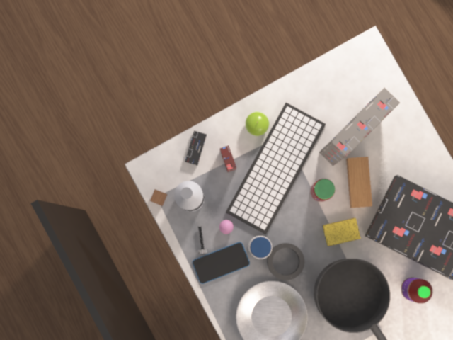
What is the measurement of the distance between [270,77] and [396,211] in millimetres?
967

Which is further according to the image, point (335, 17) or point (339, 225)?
point (335, 17)

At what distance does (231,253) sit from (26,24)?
1.315 meters

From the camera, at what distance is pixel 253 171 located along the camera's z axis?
268.7cm

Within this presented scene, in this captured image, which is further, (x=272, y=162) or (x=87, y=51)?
(x=87, y=51)

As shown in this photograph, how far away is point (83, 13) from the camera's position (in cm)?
345.5

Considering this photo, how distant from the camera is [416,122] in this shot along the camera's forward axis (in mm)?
2714

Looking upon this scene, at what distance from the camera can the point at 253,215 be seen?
267.8 cm

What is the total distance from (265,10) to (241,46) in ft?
0.522

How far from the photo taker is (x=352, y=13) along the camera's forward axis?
3455mm

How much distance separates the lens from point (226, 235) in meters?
2.691

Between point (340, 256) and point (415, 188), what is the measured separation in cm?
28.4

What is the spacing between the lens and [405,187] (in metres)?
2.647

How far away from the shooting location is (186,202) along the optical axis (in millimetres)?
2471

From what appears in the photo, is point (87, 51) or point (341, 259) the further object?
point (87, 51)

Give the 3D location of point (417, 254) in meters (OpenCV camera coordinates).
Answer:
(0.531, 0.234, 2.633)

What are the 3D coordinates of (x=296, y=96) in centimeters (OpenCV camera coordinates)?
(20.2, -21.0, 272.0)

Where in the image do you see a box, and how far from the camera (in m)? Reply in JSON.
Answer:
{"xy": [228, 159], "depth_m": 2.623}
